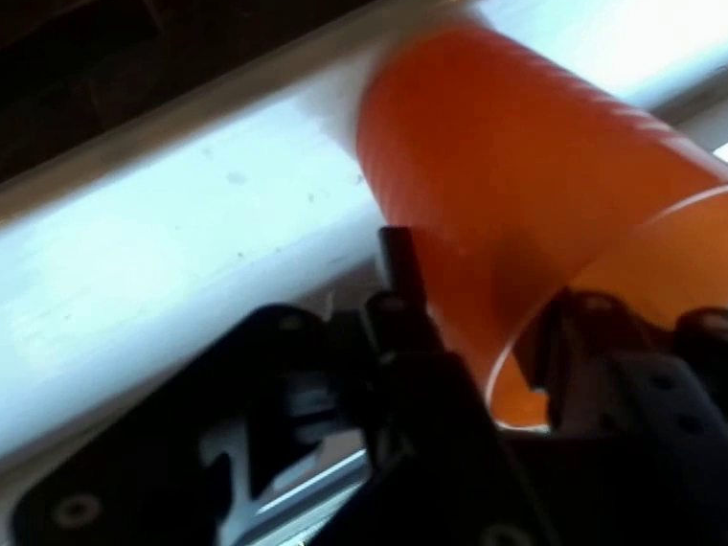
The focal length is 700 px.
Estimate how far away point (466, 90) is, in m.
0.179
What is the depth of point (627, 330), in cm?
12.0
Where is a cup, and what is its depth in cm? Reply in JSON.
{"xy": [522, 135], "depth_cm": 15.9}
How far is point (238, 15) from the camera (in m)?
0.257
